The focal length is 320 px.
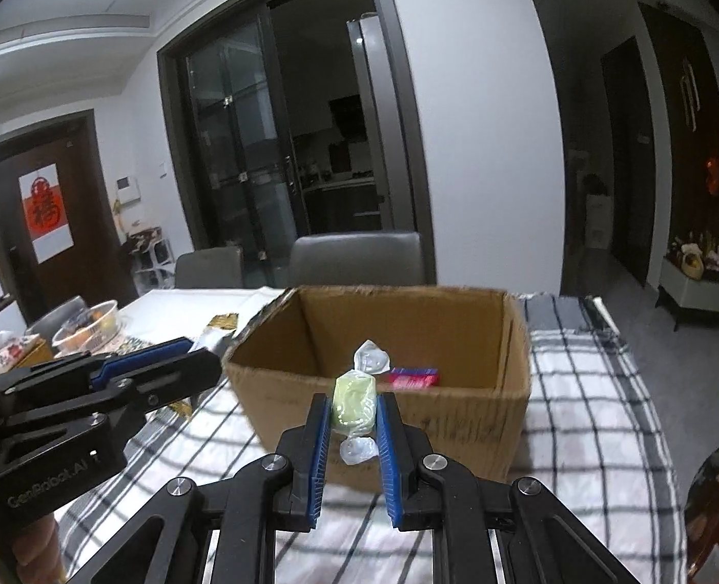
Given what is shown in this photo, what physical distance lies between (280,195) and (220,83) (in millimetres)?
857

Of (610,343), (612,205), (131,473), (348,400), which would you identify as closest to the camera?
(348,400)

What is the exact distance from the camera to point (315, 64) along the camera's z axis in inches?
117.94

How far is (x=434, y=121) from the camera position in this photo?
1146mm

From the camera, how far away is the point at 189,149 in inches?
68.30

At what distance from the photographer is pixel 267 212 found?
176.8 centimetres

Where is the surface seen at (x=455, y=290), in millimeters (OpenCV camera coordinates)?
(93, -3, 297)

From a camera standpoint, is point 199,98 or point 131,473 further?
point 199,98

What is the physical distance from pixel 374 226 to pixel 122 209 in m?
2.555

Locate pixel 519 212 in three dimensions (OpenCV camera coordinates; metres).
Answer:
(0.672, -0.343, 1.181)

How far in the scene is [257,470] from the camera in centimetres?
7.0

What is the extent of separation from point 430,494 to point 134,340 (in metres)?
0.861

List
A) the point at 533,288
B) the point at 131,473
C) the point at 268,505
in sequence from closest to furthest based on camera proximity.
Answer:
the point at 268,505 < the point at 131,473 < the point at 533,288

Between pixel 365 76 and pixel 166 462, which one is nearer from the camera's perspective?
pixel 166 462

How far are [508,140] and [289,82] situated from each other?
3247 mm

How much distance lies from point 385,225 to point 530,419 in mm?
1491

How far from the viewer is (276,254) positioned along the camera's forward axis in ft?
6.183

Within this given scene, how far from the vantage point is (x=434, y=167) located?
4.063ft

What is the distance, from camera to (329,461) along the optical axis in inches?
9.78

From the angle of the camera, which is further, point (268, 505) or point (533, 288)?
point (533, 288)

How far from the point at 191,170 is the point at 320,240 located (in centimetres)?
158.0

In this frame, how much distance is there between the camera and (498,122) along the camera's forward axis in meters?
1.047

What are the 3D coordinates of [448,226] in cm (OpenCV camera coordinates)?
(38.7, -29.0, 133.0)
